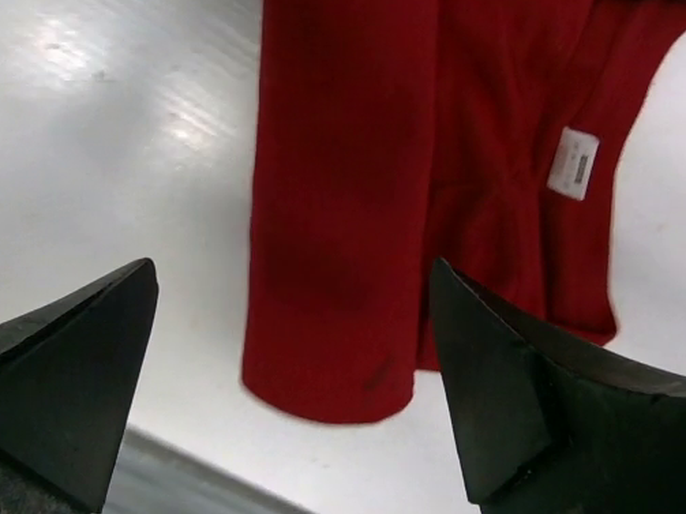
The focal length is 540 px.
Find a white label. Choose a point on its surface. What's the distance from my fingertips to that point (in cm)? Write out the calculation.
Where the fingertips would meet: at (290, 275), depth ~ 14.9 cm
White label: at (573, 164), depth ~ 23.9 cm
Forward = object depth - fingertip depth = 23.9 - 14.9 = 9.0 cm
Right of the fingertips ~ 12.3 cm
Down from the fingertips ~ -3.8 cm
Straight-line distance = sqrt(forward**2 + right**2 + down**2) = sqrt(9.0**2 + 12.3**2 + (-3.8)**2) = 15.7 cm
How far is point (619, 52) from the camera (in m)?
0.220
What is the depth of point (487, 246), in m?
0.246
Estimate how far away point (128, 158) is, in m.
0.249
